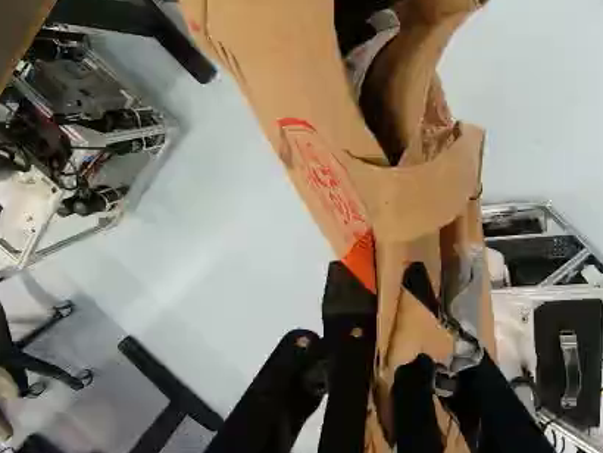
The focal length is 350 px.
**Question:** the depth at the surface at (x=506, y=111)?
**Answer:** Measured from the camera, the surface at (x=506, y=111) is 37.3 inches away.

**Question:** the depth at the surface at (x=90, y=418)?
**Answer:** Measured from the camera, the surface at (x=90, y=418) is 85.2 inches away.

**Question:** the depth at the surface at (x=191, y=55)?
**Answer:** Measured from the camera, the surface at (x=191, y=55) is 46.7 inches away.

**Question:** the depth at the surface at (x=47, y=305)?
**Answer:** Measured from the camera, the surface at (x=47, y=305) is 75.5 inches away.

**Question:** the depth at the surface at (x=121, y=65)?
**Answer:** Measured from the camera, the surface at (x=121, y=65) is 52.2 inches away.

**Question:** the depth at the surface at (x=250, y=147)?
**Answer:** Measured from the camera, the surface at (x=250, y=147) is 50.5 inches away.

